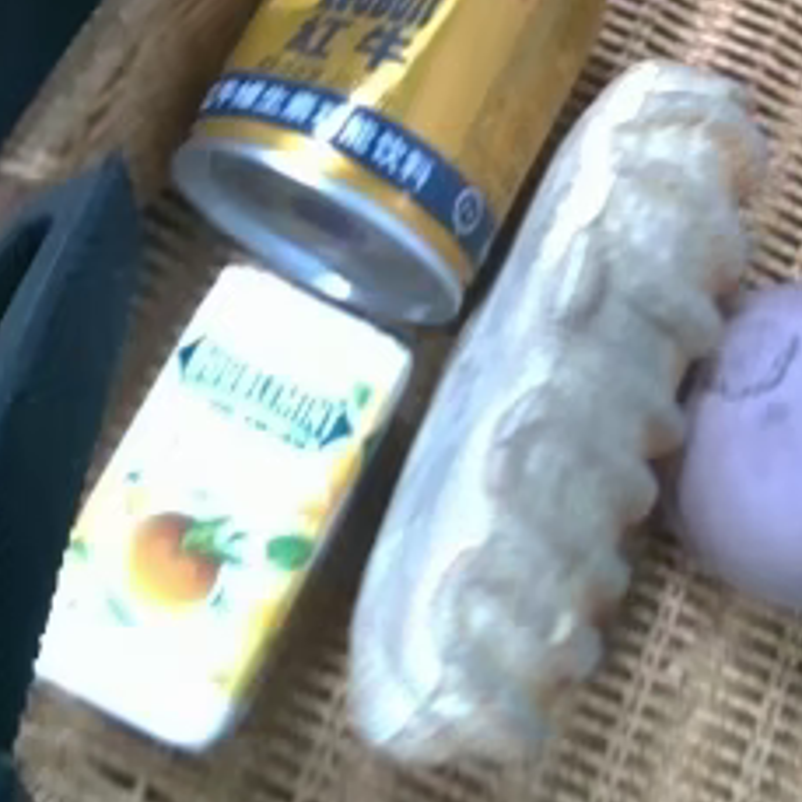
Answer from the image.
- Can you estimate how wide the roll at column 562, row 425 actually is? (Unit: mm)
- roughly 43 millimetres
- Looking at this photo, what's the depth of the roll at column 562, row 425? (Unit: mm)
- It's about 195 millimetres away.
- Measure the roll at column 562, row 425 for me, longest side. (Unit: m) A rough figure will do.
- It's 0.13 metres long.
